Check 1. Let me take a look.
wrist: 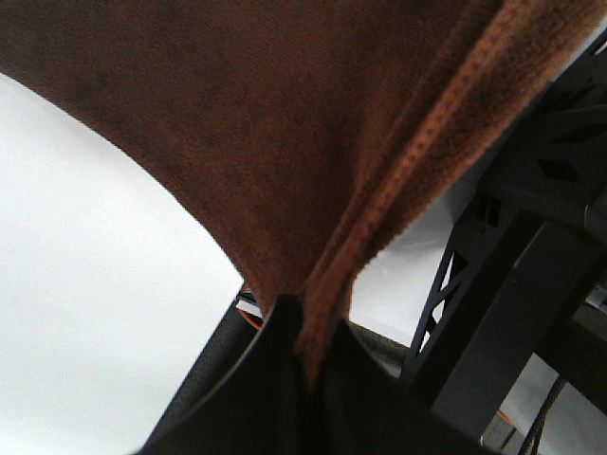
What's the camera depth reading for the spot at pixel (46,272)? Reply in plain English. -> 250 mm, roughly.
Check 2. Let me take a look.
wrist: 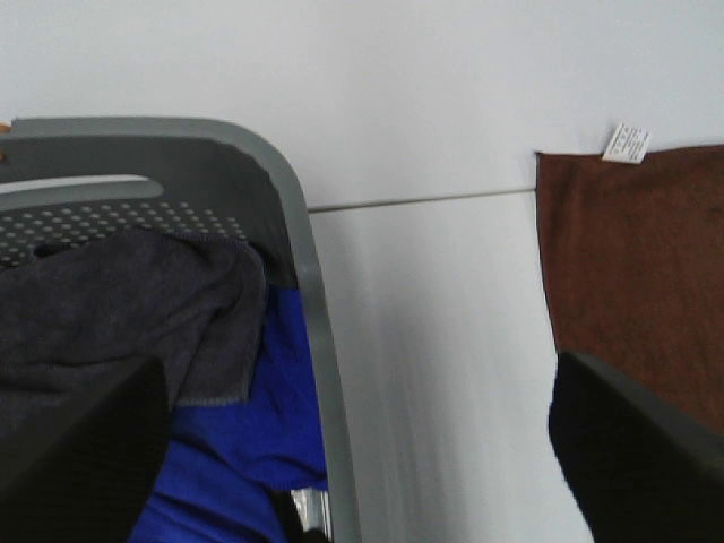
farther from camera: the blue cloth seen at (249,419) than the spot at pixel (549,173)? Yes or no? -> No
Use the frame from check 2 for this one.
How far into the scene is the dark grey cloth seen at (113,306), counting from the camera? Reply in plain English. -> Depth: 330 mm.
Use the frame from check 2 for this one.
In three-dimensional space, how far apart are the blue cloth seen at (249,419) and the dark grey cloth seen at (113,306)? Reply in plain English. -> Looks like 104 mm.
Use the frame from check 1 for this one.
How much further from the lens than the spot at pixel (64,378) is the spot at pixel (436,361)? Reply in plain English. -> Roughly 93 mm farther from the camera.
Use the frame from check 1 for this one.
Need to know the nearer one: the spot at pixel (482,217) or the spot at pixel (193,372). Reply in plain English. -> The spot at pixel (193,372) is closer.
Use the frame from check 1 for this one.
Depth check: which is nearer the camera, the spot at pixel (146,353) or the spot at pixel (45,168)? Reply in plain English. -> Going with the spot at pixel (45,168).
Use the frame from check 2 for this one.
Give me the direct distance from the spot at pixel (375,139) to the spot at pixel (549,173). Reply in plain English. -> The distance is about 136 mm.
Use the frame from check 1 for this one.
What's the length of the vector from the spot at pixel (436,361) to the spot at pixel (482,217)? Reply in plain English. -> Looks like 158 mm.
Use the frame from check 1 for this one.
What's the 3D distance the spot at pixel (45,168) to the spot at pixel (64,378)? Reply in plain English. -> Roughly 126 mm.
